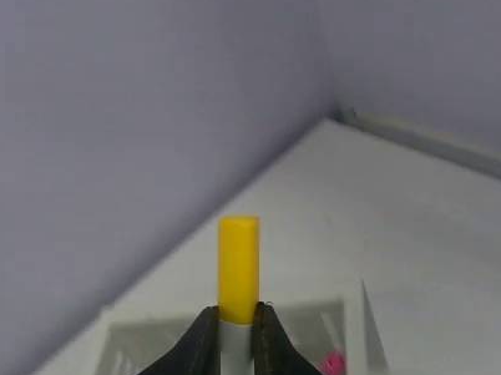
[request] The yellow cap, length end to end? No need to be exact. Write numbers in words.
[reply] twenty-nine millimetres
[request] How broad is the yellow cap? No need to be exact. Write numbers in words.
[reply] eleven millimetres
